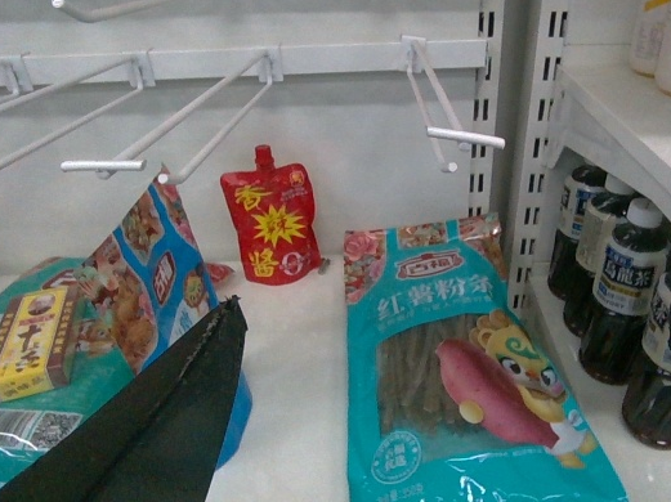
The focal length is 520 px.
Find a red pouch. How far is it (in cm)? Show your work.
Position in the image: (271, 200)
Endpoints: (234, 225), (314, 203)
Size in pixels = √((314 − 234)² + (225 − 203)²) = 83 px
Physical size ≈ 9.4 cm
Distance from the camera = focal length × physical size ÷ size in pixels = 520 × 9.4 ÷ 83 = 58.9 cm
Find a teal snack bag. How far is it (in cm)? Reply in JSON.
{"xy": [465, 412], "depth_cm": 41.7}
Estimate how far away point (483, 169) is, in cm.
66.7
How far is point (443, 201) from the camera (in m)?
0.678
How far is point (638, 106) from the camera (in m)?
0.466
